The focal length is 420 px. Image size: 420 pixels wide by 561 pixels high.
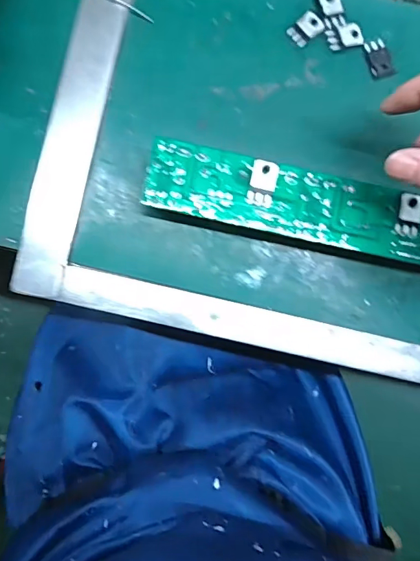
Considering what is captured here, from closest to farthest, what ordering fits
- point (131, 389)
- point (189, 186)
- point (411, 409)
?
point (189, 186) < point (131, 389) < point (411, 409)

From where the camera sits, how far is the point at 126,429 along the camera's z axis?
0.349 m

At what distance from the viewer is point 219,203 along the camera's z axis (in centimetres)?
26.4

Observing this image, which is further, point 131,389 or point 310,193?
point 131,389

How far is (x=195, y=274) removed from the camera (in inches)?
11.43

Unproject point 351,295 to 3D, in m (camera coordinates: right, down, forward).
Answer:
(0.097, 0.009, 0.303)

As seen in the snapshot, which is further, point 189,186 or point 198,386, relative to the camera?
point 198,386

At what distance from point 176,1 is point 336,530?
430mm

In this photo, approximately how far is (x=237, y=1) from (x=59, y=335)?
1.091 feet

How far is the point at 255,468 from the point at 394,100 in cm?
29.3

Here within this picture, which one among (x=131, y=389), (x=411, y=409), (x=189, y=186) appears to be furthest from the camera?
(x=411, y=409)

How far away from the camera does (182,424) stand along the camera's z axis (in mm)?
370

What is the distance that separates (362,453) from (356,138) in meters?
0.300

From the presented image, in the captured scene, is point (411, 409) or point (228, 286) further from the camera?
point (411, 409)

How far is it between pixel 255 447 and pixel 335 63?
302 mm

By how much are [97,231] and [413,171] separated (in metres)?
0.188

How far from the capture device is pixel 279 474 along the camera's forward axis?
375mm

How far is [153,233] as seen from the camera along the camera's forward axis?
0.285m

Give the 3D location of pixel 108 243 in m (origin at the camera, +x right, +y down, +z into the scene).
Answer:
(-0.069, -0.025, 0.279)

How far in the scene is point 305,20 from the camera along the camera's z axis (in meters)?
0.292

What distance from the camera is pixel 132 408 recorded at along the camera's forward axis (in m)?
0.360

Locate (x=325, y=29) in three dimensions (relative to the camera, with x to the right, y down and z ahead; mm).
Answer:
(80, -177, 294)

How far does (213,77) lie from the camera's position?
0.289 metres
